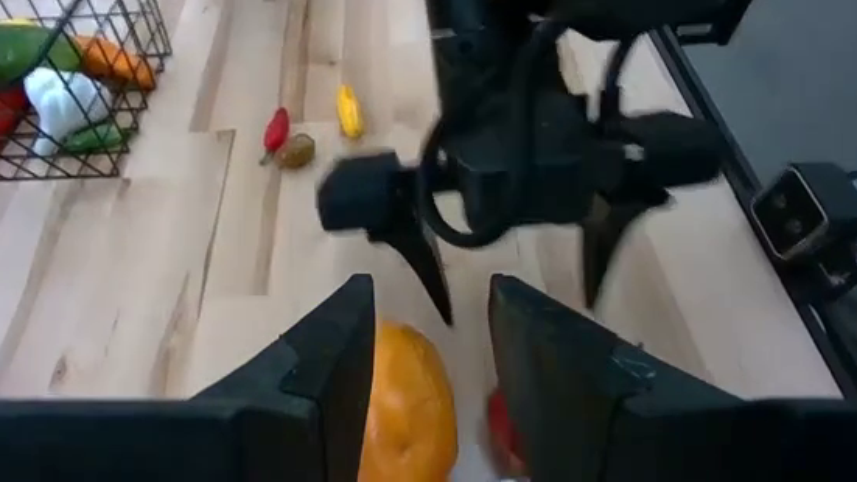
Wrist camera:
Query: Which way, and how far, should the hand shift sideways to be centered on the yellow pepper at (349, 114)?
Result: Measured sideways from the fingers, the position of the yellow pepper at (349, 114) is 1.6 inches left.
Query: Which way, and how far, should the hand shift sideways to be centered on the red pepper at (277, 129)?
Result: Measured sideways from the fingers, the position of the red pepper at (277, 129) is 3.8 inches left.
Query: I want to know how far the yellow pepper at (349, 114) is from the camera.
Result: In this image, the depth of the yellow pepper at (349, 114) is roughly 15.8 inches.
